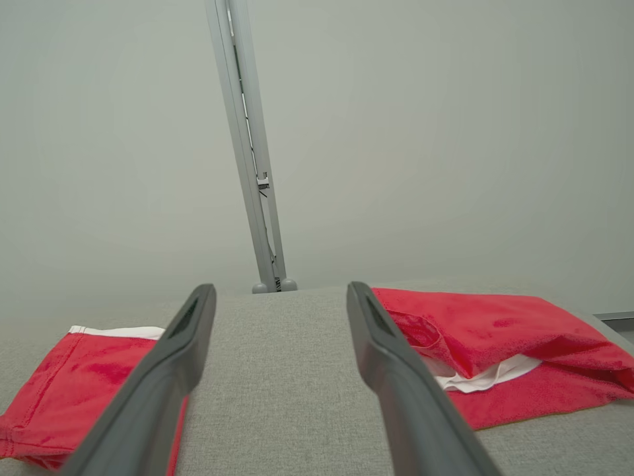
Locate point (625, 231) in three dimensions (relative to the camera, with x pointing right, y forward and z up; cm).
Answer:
(64.7, 74.7, 1.3)

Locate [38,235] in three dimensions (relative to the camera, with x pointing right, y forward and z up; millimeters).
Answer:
(-654, 688, 5)

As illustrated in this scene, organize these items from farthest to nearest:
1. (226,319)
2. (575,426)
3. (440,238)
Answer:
(440,238)
(226,319)
(575,426)

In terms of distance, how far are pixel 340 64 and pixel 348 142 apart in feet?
0.470

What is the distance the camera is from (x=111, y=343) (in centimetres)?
31.6

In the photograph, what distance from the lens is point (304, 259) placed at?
2.521 ft

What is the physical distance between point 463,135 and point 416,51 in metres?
0.183

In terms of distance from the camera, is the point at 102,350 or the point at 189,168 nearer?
the point at 102,350

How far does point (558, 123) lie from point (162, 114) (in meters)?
0.763

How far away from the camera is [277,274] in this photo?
2.557 feet

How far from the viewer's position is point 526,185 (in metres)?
0.708

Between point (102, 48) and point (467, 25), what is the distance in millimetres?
670

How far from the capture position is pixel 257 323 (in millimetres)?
410

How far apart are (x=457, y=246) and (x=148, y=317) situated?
0.639 metres

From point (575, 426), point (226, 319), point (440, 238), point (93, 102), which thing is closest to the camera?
point (575, 426)

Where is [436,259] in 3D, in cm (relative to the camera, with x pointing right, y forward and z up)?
(26.4, 77.3, -4.8)

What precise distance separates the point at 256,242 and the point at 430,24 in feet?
1.749

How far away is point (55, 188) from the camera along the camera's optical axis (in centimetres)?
65.2

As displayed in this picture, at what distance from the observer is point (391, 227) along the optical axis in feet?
2.432

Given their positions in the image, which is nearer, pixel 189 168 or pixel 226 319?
pixel 226 319

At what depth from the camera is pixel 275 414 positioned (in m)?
0.279

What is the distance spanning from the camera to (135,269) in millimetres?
738

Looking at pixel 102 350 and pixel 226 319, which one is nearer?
pixel 102 350
